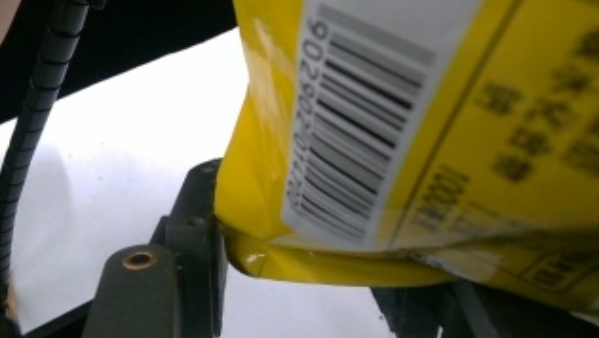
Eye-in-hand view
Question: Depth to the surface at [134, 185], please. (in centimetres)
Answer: Around 27.8 cm

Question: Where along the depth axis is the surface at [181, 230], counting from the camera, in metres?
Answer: Around 0.078 m

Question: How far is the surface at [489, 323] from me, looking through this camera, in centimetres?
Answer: Around 6.3 cm

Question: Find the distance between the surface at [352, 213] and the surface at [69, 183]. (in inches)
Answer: Around 11.1 in

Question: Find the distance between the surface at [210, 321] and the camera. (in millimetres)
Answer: Around 79 mm

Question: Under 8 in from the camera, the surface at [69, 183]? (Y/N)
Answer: N

